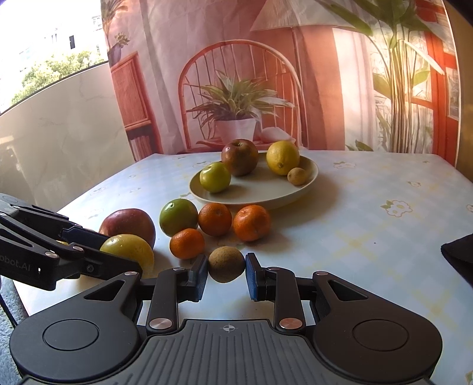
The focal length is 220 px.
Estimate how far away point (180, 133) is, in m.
0.75
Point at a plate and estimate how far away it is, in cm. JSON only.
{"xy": [262, 187], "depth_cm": 32.8}
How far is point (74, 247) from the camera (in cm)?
11.0
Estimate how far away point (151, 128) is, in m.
0.78
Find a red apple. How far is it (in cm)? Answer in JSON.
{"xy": [240, 152], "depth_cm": 35.2}
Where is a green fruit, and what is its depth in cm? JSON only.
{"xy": [179, 214], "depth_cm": 23.7}
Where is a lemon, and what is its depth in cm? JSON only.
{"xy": [283, 157], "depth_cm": 32.0}
